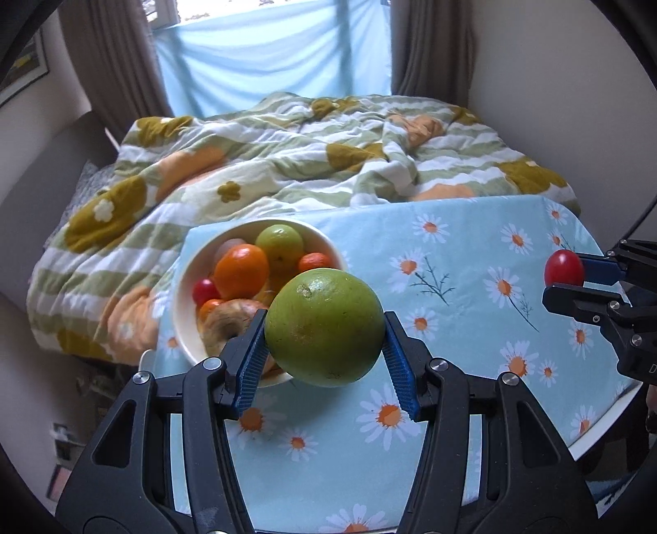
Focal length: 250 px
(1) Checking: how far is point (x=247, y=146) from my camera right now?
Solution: about 84.4 centimeters
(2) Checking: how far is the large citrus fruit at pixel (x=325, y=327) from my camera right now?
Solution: about 10.6 centimeters
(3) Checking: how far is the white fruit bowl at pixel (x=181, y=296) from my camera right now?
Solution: about 27.2 centimeters
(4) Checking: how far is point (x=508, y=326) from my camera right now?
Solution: about 24.6 centimeters
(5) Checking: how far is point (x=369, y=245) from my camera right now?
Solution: about 33.9 centimeters
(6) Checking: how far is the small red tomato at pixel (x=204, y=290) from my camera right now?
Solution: about 27.6 centimeters
